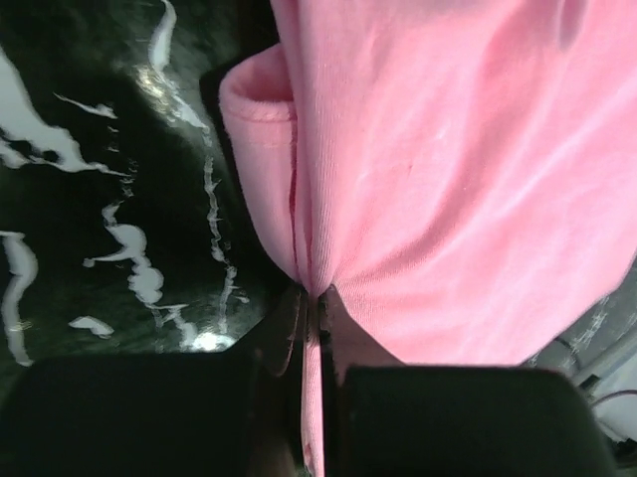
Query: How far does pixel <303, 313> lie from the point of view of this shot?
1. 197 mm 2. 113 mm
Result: 2.
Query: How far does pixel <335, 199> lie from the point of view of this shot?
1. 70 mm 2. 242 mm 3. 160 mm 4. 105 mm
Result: 4.
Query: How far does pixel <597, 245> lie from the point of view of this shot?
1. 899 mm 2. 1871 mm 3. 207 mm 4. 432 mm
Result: 3.
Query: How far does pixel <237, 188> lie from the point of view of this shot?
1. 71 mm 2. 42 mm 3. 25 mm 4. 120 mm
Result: 4.
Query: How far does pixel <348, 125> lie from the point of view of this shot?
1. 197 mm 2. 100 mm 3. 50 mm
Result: 2.
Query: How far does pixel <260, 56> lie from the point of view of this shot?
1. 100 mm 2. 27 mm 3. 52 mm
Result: 1.
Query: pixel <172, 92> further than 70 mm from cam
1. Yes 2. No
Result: 1.
